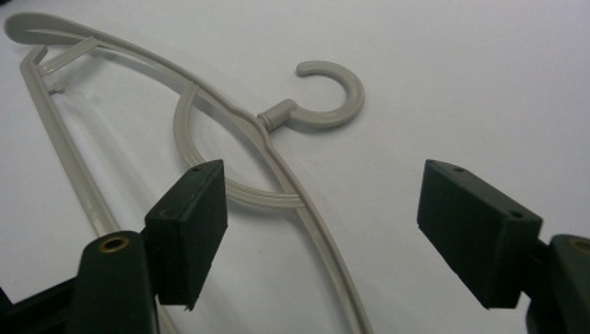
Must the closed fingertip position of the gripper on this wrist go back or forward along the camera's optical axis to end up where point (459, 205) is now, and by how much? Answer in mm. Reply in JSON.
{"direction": "back", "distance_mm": 30}

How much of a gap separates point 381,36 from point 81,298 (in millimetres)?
259

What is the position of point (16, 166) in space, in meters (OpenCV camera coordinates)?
(-0.187, -0.001, 0.202)

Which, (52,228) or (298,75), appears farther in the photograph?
(298,75)

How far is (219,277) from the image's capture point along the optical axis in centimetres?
16.3

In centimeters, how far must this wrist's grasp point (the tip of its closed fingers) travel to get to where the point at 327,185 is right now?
7.6

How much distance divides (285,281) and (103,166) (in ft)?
0.468

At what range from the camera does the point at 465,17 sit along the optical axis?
255 millimetres

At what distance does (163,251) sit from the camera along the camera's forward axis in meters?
0.070

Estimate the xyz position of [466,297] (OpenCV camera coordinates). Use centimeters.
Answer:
(8.8, 6.6, 15.3)

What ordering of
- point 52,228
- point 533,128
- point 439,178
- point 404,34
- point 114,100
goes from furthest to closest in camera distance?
point 404,34 > point 114,100 > point 533,128 > point 52,228 > point 439,178

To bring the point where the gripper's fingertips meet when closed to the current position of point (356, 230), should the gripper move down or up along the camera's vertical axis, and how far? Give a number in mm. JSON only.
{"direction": "down", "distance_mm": 28}

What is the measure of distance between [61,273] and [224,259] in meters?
0.092

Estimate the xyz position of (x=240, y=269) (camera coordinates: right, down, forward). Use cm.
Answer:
(-2.9, 5.5, 16.4)

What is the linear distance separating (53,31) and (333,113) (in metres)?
0.259

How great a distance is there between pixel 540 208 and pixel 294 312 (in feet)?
0.501

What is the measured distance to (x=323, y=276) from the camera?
161mm

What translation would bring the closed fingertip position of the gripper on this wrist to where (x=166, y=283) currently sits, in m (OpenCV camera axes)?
(-0.039, 0.019, -0.041)

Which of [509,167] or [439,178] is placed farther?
[509,167]

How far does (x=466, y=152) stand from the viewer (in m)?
0.194

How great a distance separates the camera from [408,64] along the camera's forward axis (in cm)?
23.2

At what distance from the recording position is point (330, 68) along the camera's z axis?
9.05 inches

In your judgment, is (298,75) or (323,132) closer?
(323,132)

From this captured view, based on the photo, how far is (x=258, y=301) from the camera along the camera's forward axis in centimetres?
15.6

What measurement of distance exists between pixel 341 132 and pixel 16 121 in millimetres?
237

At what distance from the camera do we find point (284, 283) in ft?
0.525

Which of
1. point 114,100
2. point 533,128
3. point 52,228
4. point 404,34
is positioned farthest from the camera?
point 404,34
